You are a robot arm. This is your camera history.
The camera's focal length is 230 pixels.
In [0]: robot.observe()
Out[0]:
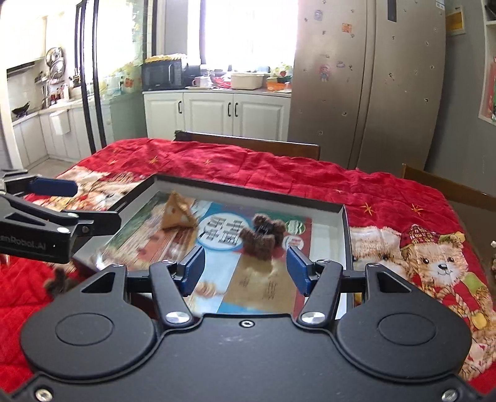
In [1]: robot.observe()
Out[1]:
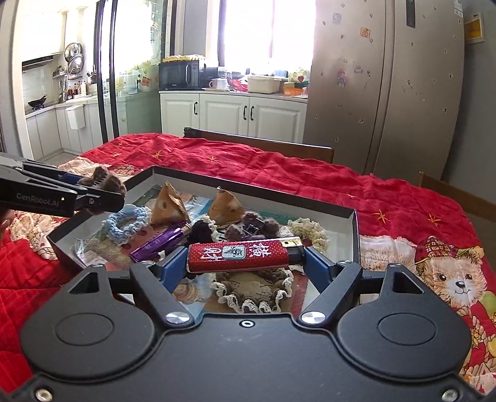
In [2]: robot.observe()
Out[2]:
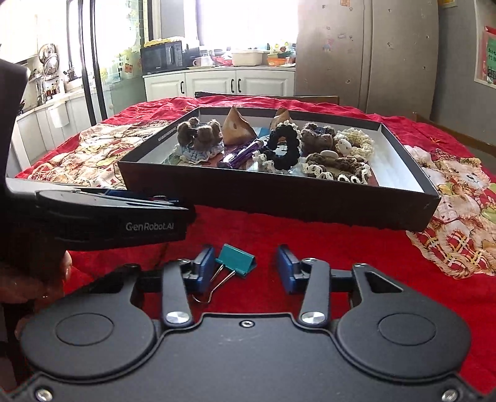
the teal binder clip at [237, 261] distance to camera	15.0 centimeters
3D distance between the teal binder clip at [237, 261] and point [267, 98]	47.9 centimeters
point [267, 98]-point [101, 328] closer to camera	Point [101, 328]
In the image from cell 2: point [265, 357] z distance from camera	4.3 centimeters
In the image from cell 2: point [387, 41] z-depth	91.6 centimeters
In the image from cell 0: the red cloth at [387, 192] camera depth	42.1 centimeters
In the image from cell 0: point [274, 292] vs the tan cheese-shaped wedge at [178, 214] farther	The tan cheese-shaped wedge at [178, 214]
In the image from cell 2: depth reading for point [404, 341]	3.8 centimeters
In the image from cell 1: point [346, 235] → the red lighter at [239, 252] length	18.1 centimeters
